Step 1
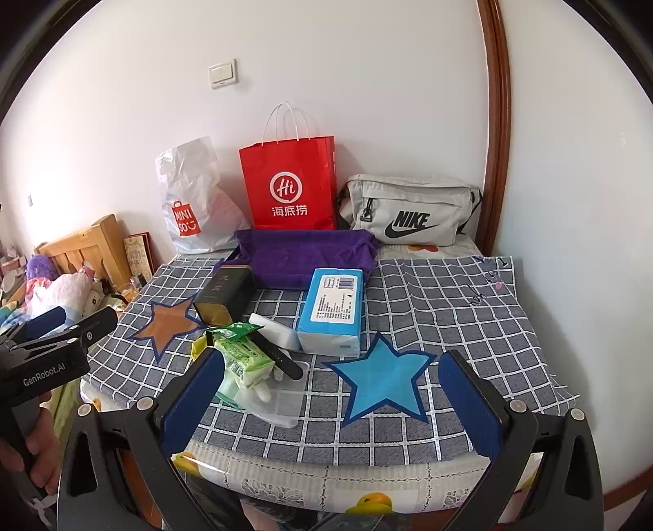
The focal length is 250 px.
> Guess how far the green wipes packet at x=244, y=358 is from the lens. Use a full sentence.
The camera sees the green wipes packet at x=244, y=358 at a depth of 11.8 in.
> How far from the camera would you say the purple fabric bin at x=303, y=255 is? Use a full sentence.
The estimated depth of the purple fabric bin at x=303, y=255 from the camera is 24.2 in.
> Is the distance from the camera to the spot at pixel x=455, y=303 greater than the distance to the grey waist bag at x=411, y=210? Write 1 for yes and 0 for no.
0
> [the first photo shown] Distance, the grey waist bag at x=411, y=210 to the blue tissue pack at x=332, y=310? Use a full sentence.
Measured in 3D, the distance from the grey waist bag at x=411, y=210 to the blue tissue pack at x=332, y=310 is 14.3 in.
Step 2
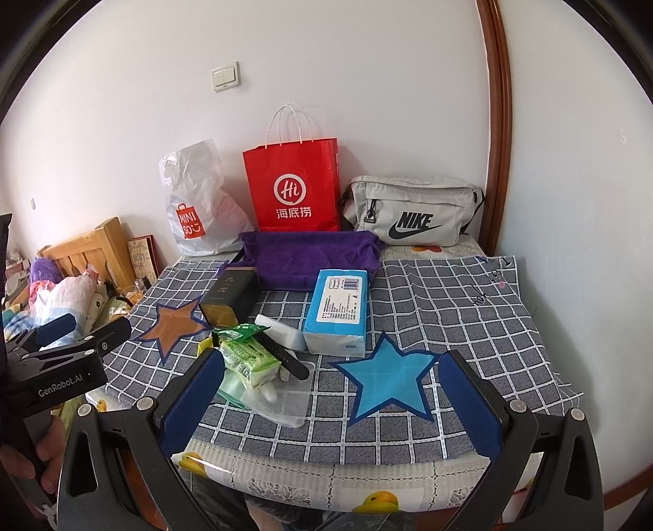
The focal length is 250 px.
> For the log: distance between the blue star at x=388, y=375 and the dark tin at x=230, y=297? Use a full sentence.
In the real scene, the blue star at x=388, y=375 and the dark tin at x=230, y=297 are separated by 11.5 in, point to point.
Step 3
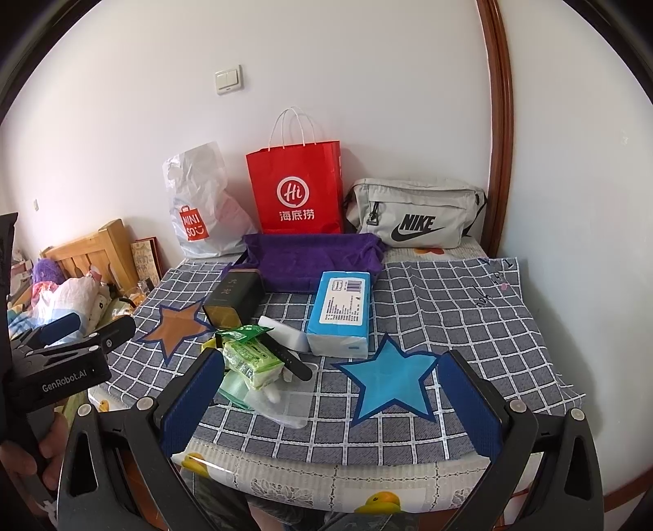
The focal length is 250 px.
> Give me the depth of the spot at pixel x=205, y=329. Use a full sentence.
From where the picture was taken, the spot at pixel x=205, y=329 is about 17.6 in away.
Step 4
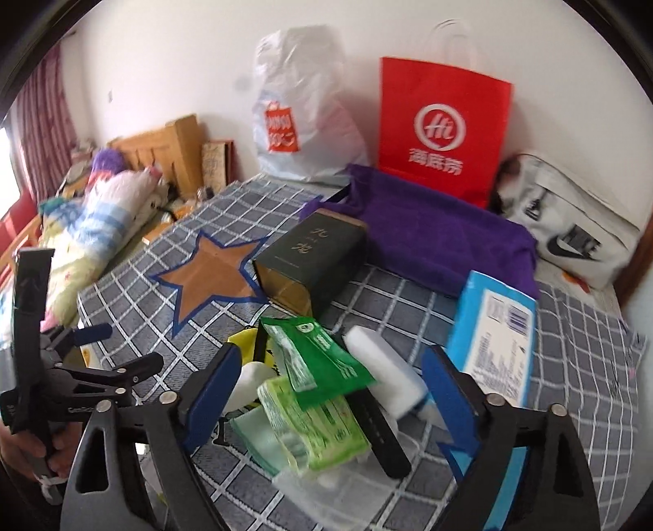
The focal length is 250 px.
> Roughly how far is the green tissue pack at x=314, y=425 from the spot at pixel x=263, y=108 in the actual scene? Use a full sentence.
The distance from the green tissue pack at x=314, y=425 to the spot at pixel x=263, y=108 is 20.1 in.
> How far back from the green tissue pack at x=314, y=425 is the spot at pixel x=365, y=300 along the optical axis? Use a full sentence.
The difference in camera distance, the spot at pixel x=365, y=300 minus the green tissue pack at x=314, y=425, is 6.1 in.
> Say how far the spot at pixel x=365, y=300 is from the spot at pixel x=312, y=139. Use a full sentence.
As the crow flies, the spot at pixel x=365, y=300 to the spot at pixel x=312, y=139 is 11.7 in.
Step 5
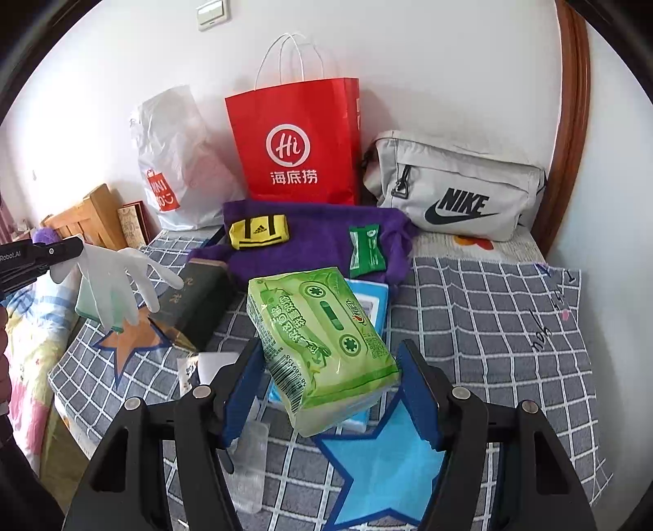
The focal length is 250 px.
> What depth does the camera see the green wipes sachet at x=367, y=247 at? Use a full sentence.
In this image, the depth of the green wipes sachet at x=367, y=247 is roughly 16.1 in.
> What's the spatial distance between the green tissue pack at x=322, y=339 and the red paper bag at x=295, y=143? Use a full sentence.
The green tissue pack at x=322, y=339 and the red paper bag at x=295, y=143 sit about 15.8 in from each other.
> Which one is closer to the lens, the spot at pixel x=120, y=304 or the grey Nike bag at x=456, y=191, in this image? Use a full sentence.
When the spot at pixel x=120, y=304 and the grey Nike bag at x=456, y=191 are compared by distance to the camera, the closer is the spot at pixel x=120, y=304.
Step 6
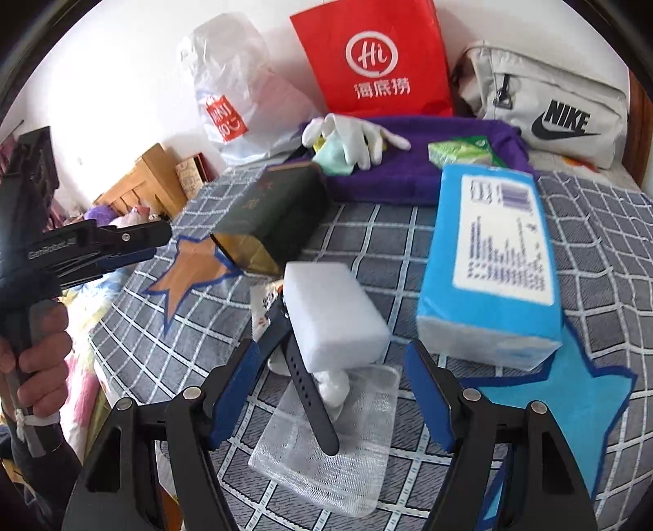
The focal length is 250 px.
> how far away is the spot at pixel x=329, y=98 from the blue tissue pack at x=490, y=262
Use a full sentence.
Measured point to point, the blue tissue pack at x=490, y=262 and the spot at pixel x=329, y=98 are 16.4 in apart.
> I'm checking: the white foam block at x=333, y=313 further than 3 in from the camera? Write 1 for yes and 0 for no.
1
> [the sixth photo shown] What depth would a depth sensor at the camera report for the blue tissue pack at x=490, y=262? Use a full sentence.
The blue tissue pack at x=490, y=262 sits 4.9 in from the camera.
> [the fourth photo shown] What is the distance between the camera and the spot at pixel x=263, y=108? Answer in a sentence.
The camera's distance to the spot at pixel x=263, y=108 comes out to 15.6 in.
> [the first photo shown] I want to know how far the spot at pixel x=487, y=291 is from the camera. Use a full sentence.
Seen from the camera, the spot at pixel x=487, y=291 lies at a depth of 18.6 in.
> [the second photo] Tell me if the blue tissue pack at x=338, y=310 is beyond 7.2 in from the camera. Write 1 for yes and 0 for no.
1
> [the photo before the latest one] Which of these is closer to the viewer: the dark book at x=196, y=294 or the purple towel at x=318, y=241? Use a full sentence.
Checking the dark book at x=196, y=294 against the purple towel at x=318, y=241, the one with less depth is the dark book.
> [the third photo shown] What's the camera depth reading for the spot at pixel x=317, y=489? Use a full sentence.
From the lens, the spot at pixel x=317, y=489 is about 8.5 in away.
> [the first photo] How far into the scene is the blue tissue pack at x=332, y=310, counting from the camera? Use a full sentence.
The distance between the lens and the blue tissue pack at x=332, y=310 is 14.9 in.
